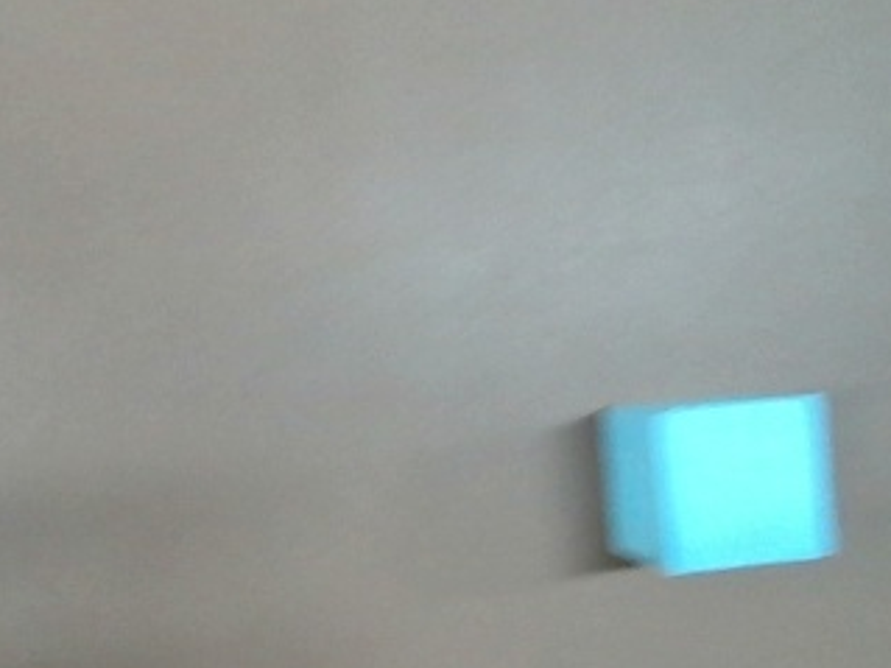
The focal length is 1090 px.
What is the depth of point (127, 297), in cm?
43.3
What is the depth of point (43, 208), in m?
0.43
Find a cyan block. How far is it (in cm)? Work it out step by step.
Location: (710, 484)
Endpoints: (606, 494), (831, 477)
Apparent size = √((831 − 606)² + (494 − 477)²) = 226 px
Physical size ≈ 8.5 cm
Distance = focal length × physical size ÷ apparent size = 1090 × 8.5 ÷ 226 = 41.0 cm
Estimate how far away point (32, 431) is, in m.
0.43
